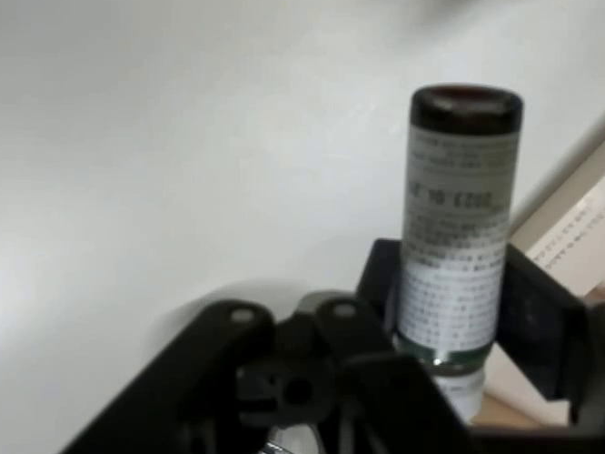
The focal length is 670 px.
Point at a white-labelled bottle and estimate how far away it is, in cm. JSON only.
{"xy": [459, 241], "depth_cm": 14.1}
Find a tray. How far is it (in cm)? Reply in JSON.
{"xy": [602, 214], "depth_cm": 27.3}
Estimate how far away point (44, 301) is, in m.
0.390
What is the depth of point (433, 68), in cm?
28.1
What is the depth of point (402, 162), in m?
0.307
